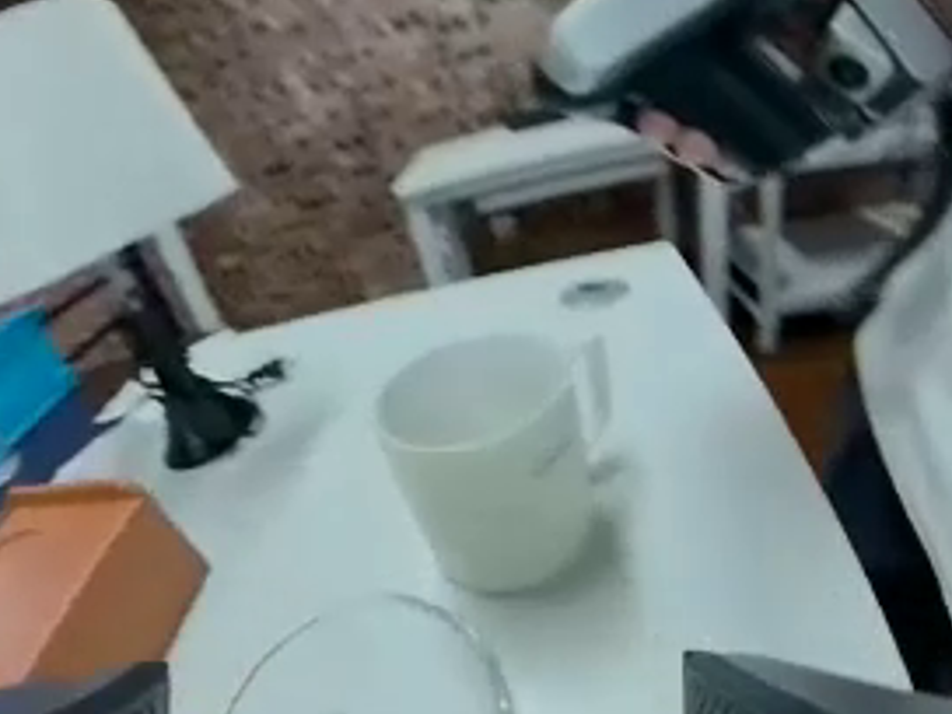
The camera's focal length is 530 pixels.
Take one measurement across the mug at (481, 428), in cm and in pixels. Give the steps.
True span: about 12.5 cm
Edge pixels: (468, 337), (507, 593)
Apparent span = sqrt((507 - 468)^2 + (593 - 337)^2) = 259 px
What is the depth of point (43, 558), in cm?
25.7
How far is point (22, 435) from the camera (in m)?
0.679
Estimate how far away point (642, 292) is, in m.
0.450
